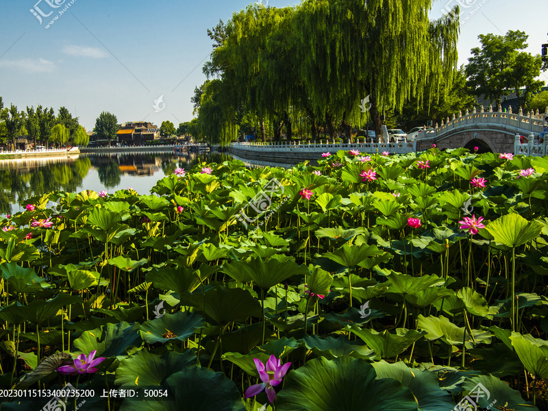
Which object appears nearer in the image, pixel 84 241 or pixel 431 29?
pixel 84 241

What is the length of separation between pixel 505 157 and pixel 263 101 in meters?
16.1

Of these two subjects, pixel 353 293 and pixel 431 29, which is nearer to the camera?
pixel 353 293

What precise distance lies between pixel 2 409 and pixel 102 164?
1404 inches

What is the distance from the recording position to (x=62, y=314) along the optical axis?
1499 mm

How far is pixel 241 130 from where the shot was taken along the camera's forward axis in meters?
51.5

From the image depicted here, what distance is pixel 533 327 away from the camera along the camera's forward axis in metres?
1.72

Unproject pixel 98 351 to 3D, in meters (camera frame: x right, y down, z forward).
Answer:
(-0.54, 0.45, 1.16)

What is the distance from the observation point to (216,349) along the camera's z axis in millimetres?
1185

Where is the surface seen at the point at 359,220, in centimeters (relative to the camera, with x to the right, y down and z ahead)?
(64, 11, 283)

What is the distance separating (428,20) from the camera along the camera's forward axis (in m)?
14.1

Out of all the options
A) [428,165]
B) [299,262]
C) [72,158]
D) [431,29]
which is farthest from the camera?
[72,158]

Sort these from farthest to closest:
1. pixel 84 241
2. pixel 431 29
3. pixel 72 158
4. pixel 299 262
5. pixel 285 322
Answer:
pixel 72 158 > pixel 431 29 > pixel 84 241 > pixel 299 262 > pixel 285 322

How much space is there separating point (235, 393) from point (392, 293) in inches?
36.4

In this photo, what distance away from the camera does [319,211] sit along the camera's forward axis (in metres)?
2.99

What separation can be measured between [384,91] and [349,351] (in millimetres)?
14656

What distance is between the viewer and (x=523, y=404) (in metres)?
0.98

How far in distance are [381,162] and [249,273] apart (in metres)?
3.93

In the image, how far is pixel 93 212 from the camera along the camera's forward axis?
2.08 m

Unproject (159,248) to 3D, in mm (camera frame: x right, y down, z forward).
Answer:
(-633, 241, 2084)

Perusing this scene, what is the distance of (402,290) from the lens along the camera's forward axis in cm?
137

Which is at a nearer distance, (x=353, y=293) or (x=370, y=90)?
(x=353, y=293)

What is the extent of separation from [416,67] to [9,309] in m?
14.9
